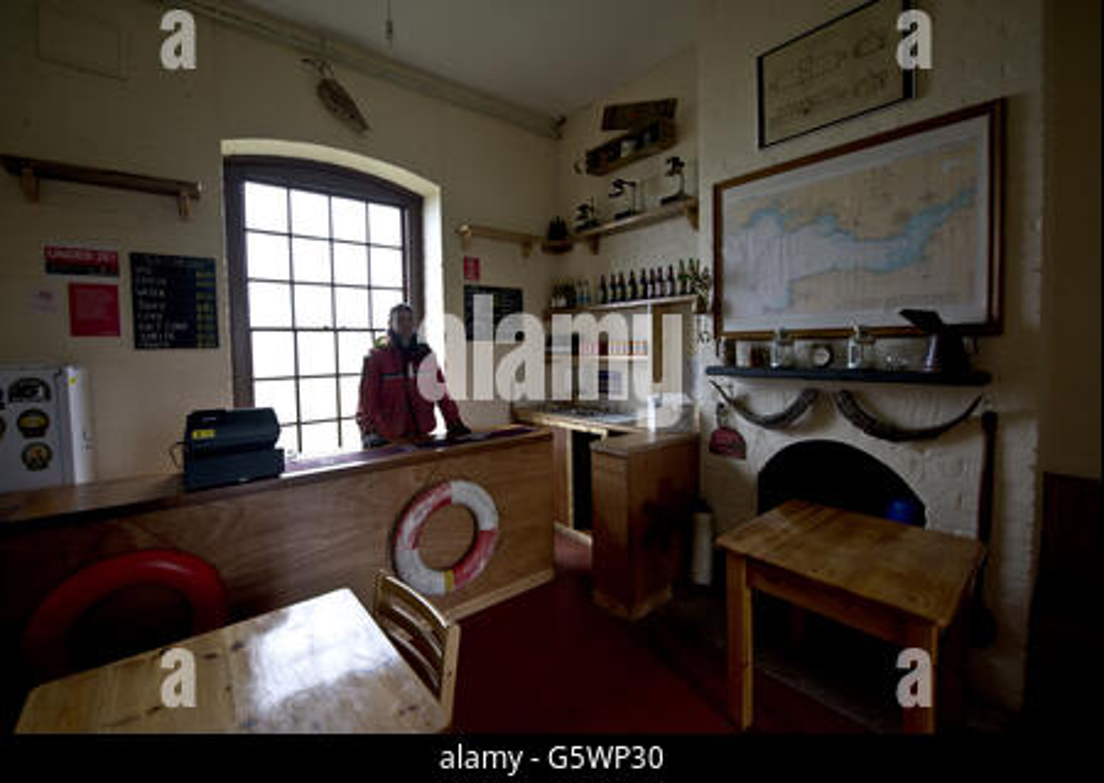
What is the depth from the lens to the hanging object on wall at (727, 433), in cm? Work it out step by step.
Edge pixels: (723, 403), (723, 457)
True size across the view: about 29.0 cm
Apparent size = 457 - 403 = 54 px
Focal length: about 480 px
Distance = focal length * true size / apparent size = 480 * 29.0 / 54 = 257.8 cm
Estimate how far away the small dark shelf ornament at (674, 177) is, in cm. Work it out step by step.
Edge pixels: (670, 156), (675, 202)
True size across the view: about 30.6 cm
Apparent size = sqrt((675 - 670)^2 + (202 - 156)^2) = 46 px
Distance = focal length * true size / apparent size = 480 * 30.6 / 46 = 319.3 cm
